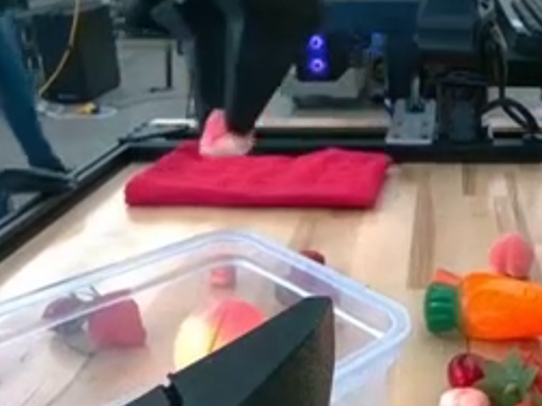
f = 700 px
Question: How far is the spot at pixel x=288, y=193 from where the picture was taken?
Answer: 0.669 meters

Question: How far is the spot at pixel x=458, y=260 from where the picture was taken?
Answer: 0.532 meters

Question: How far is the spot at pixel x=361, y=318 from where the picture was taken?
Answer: 0.353 meters

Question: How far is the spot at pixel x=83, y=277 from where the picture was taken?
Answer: 0.408 meters

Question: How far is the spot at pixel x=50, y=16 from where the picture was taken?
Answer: 4.530 meters

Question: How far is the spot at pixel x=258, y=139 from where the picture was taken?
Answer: 0.832 meters

